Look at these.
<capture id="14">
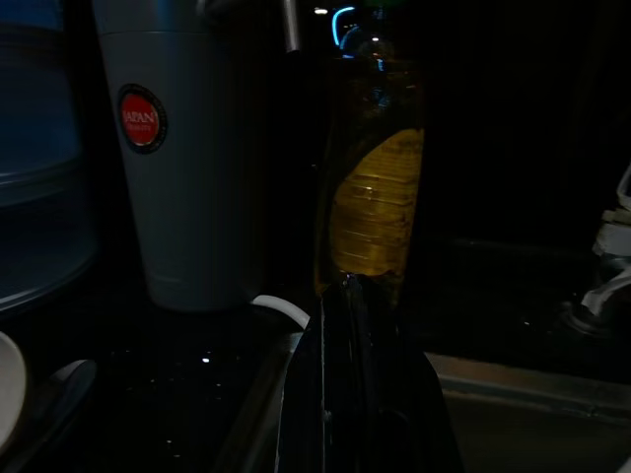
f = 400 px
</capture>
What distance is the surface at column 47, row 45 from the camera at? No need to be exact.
32 centimetres

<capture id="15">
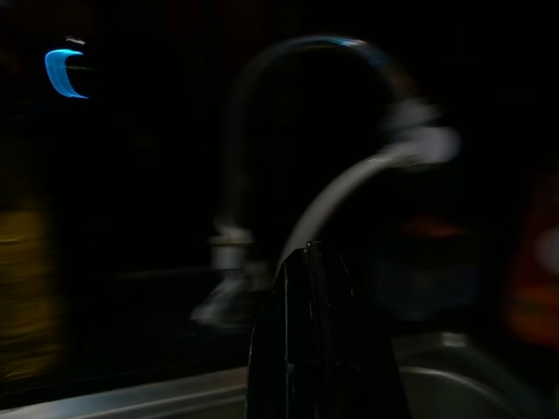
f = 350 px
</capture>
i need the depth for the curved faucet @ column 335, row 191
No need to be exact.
26 centimetres

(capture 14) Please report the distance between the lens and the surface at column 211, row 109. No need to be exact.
27 centimetres

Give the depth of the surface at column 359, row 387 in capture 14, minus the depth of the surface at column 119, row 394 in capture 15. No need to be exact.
-24 centimetres

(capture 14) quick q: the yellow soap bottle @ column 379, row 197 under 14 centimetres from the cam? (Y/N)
N

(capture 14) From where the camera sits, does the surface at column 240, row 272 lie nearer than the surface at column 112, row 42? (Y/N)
N

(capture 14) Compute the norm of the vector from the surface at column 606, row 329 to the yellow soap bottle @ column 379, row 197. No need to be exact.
22 centimetres

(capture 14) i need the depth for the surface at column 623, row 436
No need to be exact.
28 centimetres

